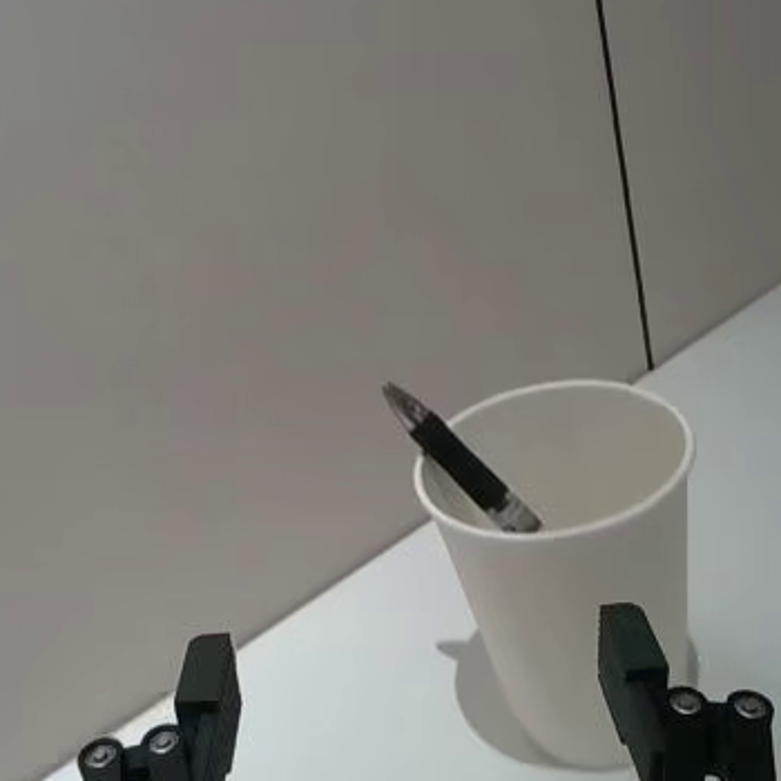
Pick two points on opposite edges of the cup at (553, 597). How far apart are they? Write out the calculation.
True size ≈ 13.2 cm
Opposite edges: (553, 382), (553, 757)
Size in the image = 757 - 382 = 375 px
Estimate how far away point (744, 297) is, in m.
0.587
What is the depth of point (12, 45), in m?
0.303
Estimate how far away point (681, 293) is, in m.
0.549
